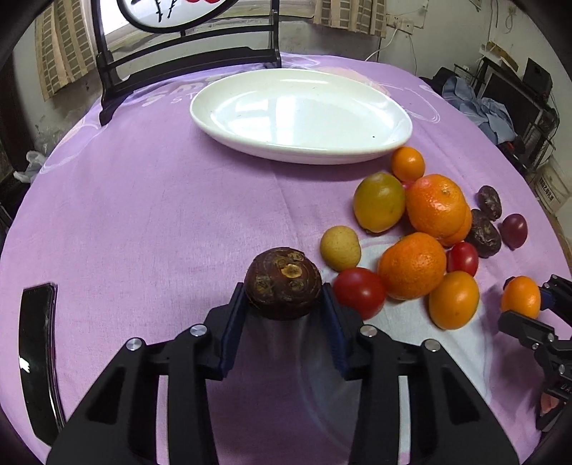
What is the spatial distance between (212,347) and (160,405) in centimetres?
7.2

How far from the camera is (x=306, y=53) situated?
789 mm

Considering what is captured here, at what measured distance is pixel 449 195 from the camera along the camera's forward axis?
0.345ft

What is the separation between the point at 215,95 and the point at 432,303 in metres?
0.316

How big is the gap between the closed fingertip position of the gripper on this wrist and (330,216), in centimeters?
6.7

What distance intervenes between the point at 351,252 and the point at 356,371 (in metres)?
0.071

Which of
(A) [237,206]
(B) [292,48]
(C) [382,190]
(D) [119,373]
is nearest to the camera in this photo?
(D) [119,373]

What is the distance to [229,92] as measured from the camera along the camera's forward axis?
0.823 feet

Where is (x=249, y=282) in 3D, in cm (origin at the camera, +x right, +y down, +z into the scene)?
(-1.7, 2.4, 11.1)

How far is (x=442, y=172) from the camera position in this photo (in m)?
0.203

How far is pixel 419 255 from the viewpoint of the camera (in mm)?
102

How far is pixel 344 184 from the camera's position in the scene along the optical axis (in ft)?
0.583

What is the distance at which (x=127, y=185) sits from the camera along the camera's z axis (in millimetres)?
171

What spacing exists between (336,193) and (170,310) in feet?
0.486

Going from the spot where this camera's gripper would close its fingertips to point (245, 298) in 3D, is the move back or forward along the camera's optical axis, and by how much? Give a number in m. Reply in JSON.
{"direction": "back", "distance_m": 0.019}

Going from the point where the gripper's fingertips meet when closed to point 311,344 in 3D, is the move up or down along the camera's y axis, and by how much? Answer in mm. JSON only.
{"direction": "down", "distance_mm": 25}

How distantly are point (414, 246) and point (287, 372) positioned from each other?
0.097m

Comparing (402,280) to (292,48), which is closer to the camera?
(402,280)

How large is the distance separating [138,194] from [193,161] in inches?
2.37

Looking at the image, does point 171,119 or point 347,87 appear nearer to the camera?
point 171,119

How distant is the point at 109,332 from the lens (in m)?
0.102

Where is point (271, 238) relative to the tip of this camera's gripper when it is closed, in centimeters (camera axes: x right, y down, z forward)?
(-0.7, -3.3, 1.6)

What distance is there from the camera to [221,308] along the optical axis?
0.315ft

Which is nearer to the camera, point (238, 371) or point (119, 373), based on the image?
point (119, 373)

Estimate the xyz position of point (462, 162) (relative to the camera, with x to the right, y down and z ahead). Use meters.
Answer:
(0.251, -0.102, 0.218)

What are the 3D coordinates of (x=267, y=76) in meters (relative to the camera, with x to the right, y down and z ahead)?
(-0.024, -0.249, 0.276)

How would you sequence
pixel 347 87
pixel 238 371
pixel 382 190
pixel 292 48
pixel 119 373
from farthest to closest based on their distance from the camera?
pixel 292 48 → pixel 347 87 → pixel 382 190 → pixel 238 371 → pixel 119 373
